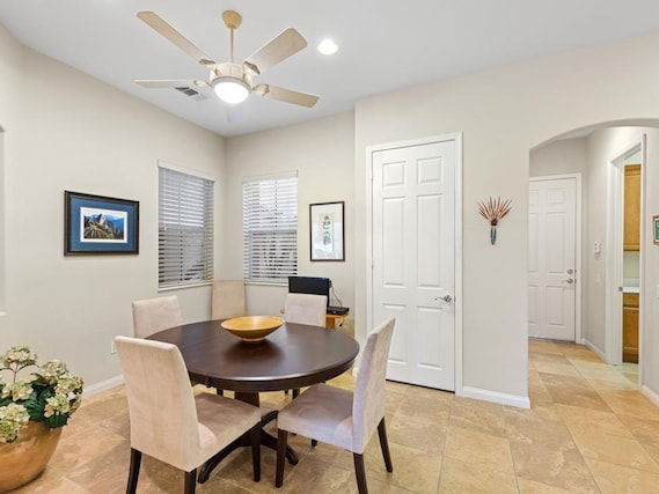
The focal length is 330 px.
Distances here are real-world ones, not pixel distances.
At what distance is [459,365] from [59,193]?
3.90m

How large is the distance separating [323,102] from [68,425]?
3.76 metres

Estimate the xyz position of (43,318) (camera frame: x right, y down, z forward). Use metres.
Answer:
(-2.39, 0.60, 2.63)

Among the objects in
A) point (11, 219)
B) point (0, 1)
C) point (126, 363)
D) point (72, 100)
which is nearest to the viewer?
point (126, 363)

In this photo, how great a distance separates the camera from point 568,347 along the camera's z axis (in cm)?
461

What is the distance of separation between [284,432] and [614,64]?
360cm

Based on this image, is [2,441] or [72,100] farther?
[72,100]

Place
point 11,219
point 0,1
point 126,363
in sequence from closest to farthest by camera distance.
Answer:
point 126,363, point 0,1, point 11,219

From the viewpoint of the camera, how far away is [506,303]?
9.66 feet

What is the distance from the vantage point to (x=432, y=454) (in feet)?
7.25

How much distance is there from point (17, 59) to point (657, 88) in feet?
15.9

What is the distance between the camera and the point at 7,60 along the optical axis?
2.31m

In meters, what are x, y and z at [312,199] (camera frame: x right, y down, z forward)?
(-0.23, -0.60, 4.14)

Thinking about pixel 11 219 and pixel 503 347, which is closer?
pixel 11 219

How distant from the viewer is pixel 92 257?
2995mm

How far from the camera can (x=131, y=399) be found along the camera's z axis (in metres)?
1.59

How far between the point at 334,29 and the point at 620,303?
4.28 m

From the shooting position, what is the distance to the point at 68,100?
9.23 feet

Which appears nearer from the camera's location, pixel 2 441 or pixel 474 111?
pixel 2 441

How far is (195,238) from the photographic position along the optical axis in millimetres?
4314

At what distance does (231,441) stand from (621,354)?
4470 millimetres

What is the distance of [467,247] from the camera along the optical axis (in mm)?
3080

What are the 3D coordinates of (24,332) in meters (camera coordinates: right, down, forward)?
(-2.42, 0.68, 2.50)
